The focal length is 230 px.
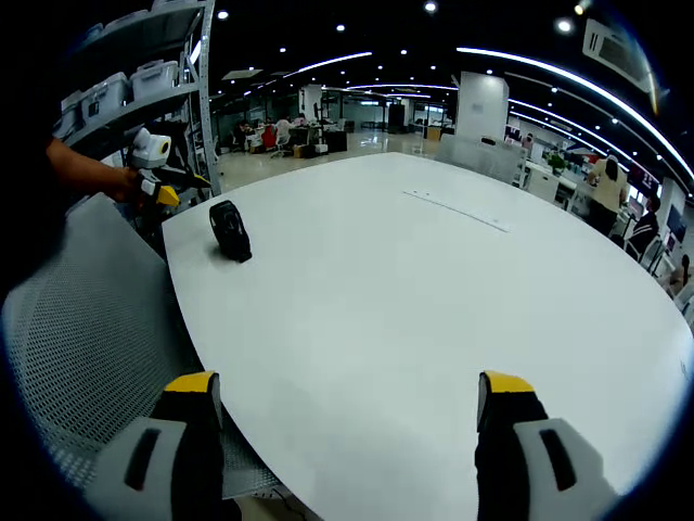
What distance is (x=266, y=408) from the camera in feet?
0.56

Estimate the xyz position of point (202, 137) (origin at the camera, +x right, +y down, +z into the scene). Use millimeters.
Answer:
(-718, -633, 804)

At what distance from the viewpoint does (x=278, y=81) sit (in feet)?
15.28

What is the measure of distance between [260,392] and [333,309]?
127mm

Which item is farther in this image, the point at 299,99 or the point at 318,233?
the point at 299,99

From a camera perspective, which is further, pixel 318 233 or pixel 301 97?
pixel 301 97

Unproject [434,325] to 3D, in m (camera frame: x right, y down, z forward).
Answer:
(0.097, 0.066, 0.249)

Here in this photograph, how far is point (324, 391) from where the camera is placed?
189 mm

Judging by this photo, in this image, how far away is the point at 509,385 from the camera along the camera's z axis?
7.8 cm

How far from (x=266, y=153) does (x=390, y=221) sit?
523.3cm

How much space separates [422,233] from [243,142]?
6208 millimetres

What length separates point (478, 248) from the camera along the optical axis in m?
0.38

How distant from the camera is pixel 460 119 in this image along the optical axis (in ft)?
14.35

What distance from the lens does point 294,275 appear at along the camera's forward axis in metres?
0.32

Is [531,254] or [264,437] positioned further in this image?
[531,254]

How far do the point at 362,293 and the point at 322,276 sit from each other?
64mm

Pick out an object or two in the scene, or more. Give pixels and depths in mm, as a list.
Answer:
- tape measure (230,230): 327 mm

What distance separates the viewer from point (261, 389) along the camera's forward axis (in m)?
0.19
